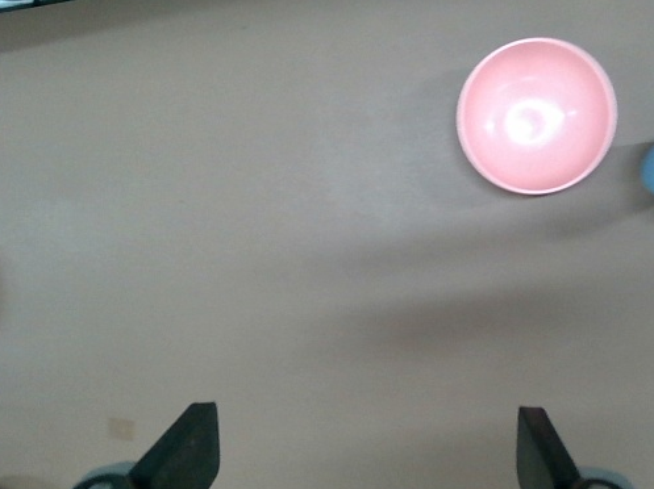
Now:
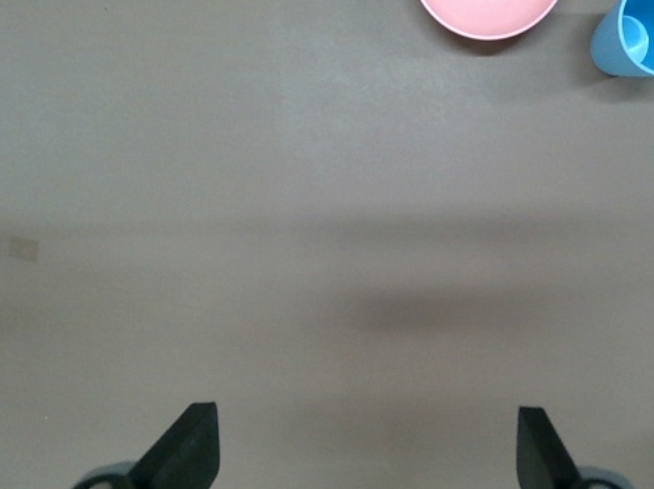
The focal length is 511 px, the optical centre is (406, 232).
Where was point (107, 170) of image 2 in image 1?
[193, 346]
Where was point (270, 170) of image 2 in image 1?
[345, 330]
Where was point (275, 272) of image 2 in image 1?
[360, 427]
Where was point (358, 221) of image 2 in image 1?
[435, 369]
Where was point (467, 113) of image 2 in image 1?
[529, 255]
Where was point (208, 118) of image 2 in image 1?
[283, 289]
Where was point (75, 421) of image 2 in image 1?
out of view
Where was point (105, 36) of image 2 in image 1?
[183, 225]
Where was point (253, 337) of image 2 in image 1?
out of view
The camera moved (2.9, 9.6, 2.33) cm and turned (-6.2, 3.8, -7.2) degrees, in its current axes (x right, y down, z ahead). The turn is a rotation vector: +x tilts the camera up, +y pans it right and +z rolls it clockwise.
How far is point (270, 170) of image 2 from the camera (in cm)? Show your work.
Same point in image 1: (345, 330)
Lens distortion: small
With the camera's turn undone = (345, 330) rotated by (6.2, -3.8, 7.2) degrees = (303, 264)
Shift in y = 264 - 170 = 94 px
Pixels from centre = 264 - 232 = 32 px
Depth = (focal length * move down - pixels from centre * move ahead) / shift = (511 * 9.6 - 32 * 2.33) / 94 = (4905.6 - 74.56) / 94 = 4831.04 / 94 = 51.4 cm
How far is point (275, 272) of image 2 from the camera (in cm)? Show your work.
Same point in image 1: (360, 427)
Lens distortion: small
With the camera's turn undone = (360, 427) rotated by (6.2, -3.8, 7.2) degrees = (308, 358)
Shift in y = 358 - 272 = 86 px
Pixels from centre = 358 - 232 = 126 px
Depth = (focal length * move down - pixels from centre * move ahead) / shift = (511 * 9.6 - 126 * 2.33) / 86 = (4905.6 - 293.58) / 86 = 4612.02 / 86 = 53.6 cm
